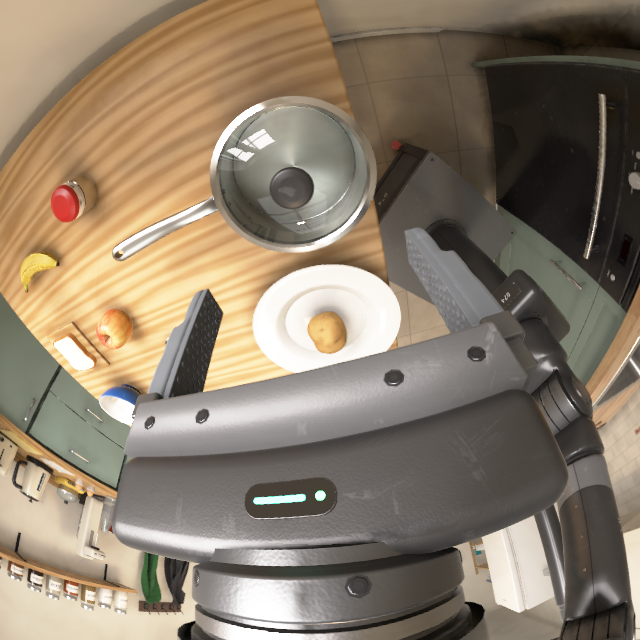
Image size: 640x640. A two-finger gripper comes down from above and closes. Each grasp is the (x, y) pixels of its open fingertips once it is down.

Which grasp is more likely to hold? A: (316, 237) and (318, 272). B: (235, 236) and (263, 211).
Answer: B

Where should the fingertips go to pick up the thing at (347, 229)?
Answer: [[350, 180], [378, 184]]

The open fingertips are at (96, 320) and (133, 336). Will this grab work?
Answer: Yes

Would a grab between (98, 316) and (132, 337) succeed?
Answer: Yes

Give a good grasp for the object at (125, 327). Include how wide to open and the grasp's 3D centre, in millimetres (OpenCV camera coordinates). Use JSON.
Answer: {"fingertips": [[97, 315], [132, 340]], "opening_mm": 90, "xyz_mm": [-402, 16, 461]}

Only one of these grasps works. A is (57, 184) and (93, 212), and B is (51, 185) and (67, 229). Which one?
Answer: A

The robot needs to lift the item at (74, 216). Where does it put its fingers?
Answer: [[65, 175], [83, 220]]

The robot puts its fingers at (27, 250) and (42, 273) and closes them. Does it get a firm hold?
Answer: Yes

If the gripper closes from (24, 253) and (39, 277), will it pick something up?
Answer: Yes

